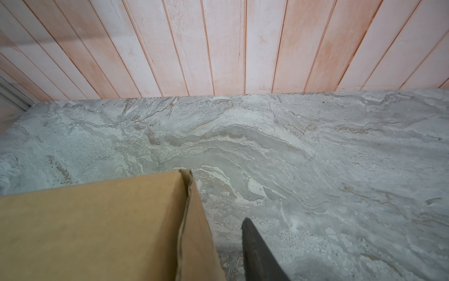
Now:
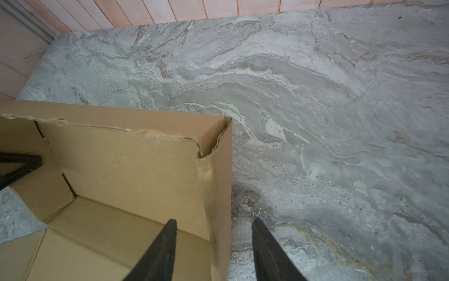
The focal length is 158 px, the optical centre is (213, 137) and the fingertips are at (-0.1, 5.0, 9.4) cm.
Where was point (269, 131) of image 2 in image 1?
[251, 189]
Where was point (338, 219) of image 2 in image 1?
[322, 268]
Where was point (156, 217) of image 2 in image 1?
out of view
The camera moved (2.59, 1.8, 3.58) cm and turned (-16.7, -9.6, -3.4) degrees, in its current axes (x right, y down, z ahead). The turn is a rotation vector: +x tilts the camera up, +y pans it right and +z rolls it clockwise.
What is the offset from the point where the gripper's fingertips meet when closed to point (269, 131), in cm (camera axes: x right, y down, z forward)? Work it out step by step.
In image 1: (251, 189)
Lens distortion: small, but non-square pixels can throw off triangulation
Depth ≈ 22.3 cm
Right of the camera = (x - centre x) · depth / focal length = (269 - 213) · 22.3 / 158 = 7.9 cm
Down from the camera = (y - centre y) · depth / focal length = (131 - 137) · 22.3 / 158 = -0.8 cm
From the fingertips = (right, down, depth) - fingertips = (7.9, -0.8, 22.3) - (-0.1, 5.0, 9.4) = (8.0, -5.8, 12.9) cm
Between the fingers? no
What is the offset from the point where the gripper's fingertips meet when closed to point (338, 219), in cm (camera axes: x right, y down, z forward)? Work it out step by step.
In image 1: (322, 268)
Lens distortion: small
With the camera's turn undone = (322, 268) rotated by (16.7, 9.6, 3.4) degrees = (334, 220)
Parallax in x = 334 - 338 = -4 px, too small to triangulate
Depth ≈ 17.1 cm
Right of the camera ≈ 13.7 cm
Down from the camera ≈ 8.4 cm
From the fingertips = (right, down, depth) - fingertips = (13.7, 8.4, 17.1) - (-0.1, 5.0, 9.4) = (13.8, 3.4, 7.7) cm
Between the fingers? no
